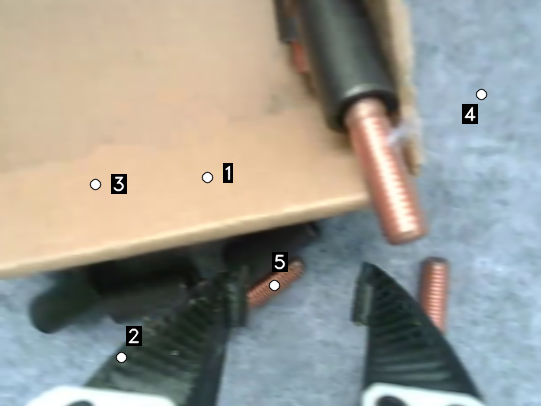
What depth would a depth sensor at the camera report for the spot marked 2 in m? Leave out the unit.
0.083
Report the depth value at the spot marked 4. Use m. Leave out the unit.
0.127
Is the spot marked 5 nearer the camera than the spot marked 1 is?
No
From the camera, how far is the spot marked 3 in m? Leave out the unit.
0.132
